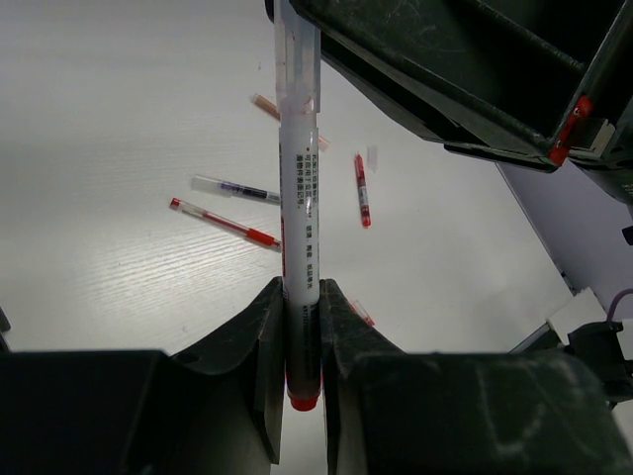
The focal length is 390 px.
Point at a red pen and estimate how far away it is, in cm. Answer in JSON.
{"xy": [361, 183], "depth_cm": 54.0}
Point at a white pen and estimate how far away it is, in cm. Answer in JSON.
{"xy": [298, 39], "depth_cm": 10.0}
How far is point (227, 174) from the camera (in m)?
0.44
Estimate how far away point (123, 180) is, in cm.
37.6
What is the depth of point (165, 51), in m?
0.47
